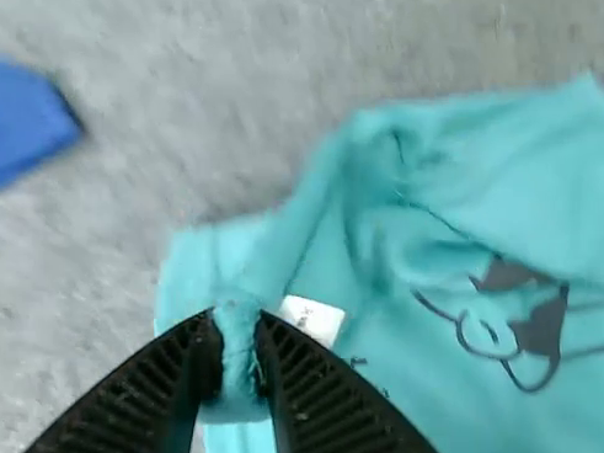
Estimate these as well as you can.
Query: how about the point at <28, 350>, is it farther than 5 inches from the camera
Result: yep
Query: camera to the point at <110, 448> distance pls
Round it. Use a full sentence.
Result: From the viewpoint of this photo, the point at <110, 448> is 3 inches away.
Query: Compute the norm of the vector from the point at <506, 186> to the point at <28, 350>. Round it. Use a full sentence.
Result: The straight-line distance between the point at <506, 186> and the point at <28, 350> is 8 inches.
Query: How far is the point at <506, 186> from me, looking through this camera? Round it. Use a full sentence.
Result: The camera sees the point at <506, 186> at a depth of 8 inches.
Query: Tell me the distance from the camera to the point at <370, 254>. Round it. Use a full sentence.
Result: Looking through the camera, the point at <370, 254> is about 8 inches away.
